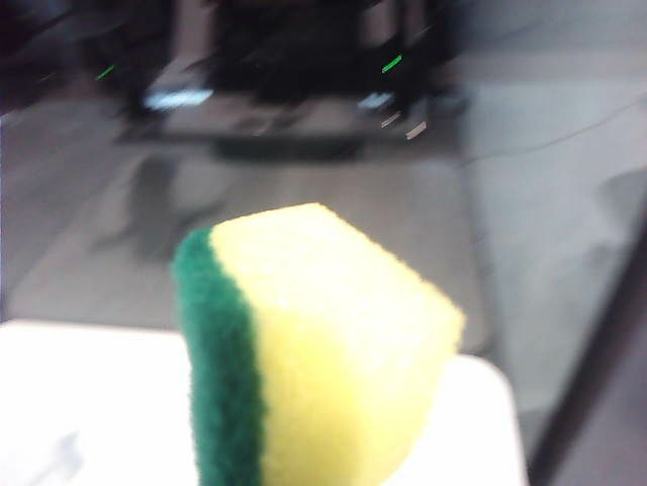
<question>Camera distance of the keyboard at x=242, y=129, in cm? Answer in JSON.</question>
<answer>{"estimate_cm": null}</answer>
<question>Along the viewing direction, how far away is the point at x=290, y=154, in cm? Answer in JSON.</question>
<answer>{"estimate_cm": 98.9}</answer>
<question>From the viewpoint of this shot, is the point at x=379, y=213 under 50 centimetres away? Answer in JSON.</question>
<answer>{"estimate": false}</answer>
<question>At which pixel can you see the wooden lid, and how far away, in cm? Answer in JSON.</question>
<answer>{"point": null, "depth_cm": null}</answer>
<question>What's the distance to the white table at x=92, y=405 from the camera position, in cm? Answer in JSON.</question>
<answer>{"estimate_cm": 57.1}</answer>
